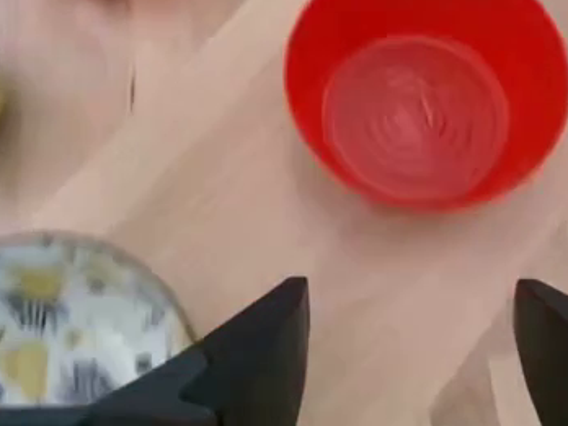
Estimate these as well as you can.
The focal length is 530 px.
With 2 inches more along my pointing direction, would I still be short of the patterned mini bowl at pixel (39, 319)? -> yep
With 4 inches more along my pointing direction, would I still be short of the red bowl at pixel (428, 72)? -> yep
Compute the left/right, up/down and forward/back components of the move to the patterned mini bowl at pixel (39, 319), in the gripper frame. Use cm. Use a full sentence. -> The hand-frame displacement from the fingertips to the patterned mini bowl at pixel (39, 319) is 14.8 centimeters to the left, 6.0 centimeters down and 10.1 centimeters forward.
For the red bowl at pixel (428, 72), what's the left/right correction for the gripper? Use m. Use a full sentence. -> Lining my fingers up with the red bowl at pixel (428, 72) takes a sideways move of 0.022 meters to the right.
